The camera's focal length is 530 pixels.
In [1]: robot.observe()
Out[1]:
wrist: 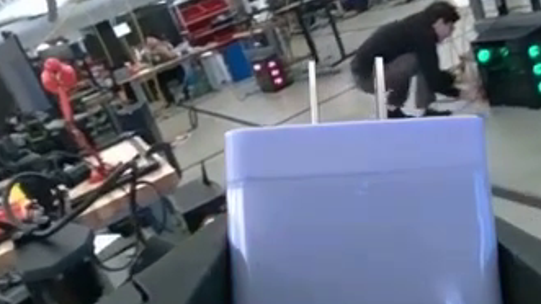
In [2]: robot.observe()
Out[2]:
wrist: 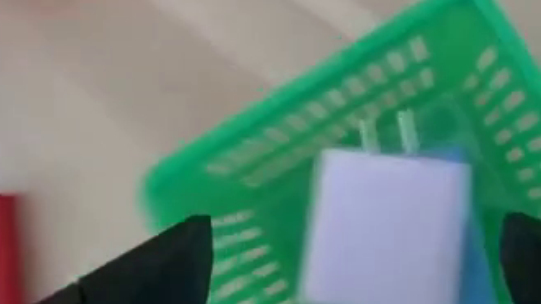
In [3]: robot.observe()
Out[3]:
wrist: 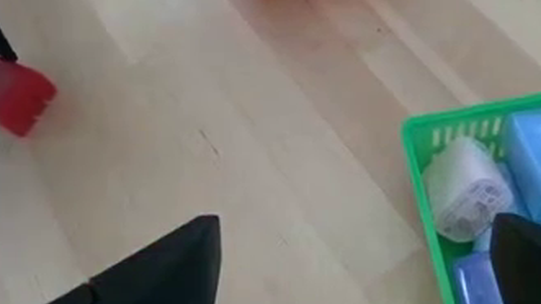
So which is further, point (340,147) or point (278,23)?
point (278,23)
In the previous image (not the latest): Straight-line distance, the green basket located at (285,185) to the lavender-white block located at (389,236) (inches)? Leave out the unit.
2.5
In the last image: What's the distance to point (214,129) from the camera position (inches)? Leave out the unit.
14.9
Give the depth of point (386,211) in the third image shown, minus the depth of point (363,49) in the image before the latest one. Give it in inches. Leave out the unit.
7.3
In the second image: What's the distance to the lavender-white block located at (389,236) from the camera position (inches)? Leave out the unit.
5.4
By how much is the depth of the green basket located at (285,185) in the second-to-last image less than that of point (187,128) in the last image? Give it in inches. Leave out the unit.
7.5
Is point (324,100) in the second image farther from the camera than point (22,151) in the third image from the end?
Nope.
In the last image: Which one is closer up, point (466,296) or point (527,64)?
point (466,296)
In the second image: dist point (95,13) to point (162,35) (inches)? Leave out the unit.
1.3
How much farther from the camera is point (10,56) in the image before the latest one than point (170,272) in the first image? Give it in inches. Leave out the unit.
6.7
